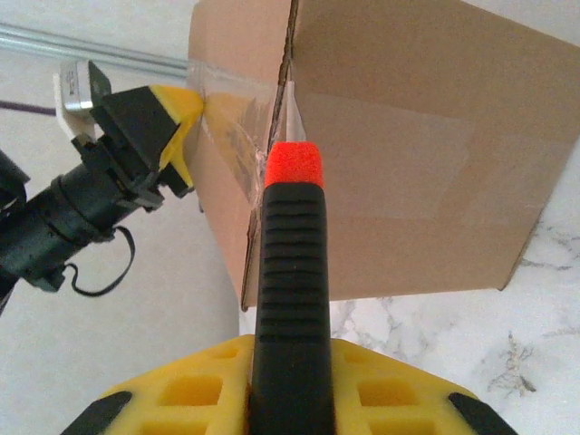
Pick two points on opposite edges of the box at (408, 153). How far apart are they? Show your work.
True size ≈ 25.9 cm
Edges: (188, 153), (569, 153)
Apparent size = 569 - 188 = 381 px
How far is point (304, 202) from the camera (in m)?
0.074
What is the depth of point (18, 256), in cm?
27.5
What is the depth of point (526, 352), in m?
0.202
